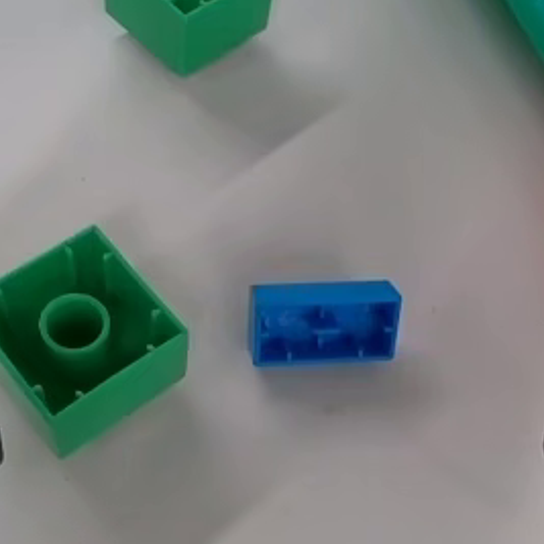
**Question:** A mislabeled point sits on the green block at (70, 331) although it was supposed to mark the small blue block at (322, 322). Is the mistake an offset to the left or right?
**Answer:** left

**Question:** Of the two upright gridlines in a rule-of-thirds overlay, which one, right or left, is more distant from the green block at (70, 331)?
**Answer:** right

